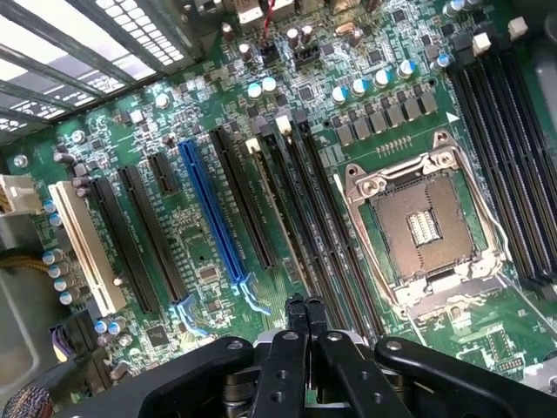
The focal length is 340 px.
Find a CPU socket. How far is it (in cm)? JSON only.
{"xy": [426, 226], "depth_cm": 20.7}
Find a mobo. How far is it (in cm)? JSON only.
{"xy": [199, 236], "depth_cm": 21.6}
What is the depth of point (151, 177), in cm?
21.5
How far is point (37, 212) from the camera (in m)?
0.21
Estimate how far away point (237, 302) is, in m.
0.22
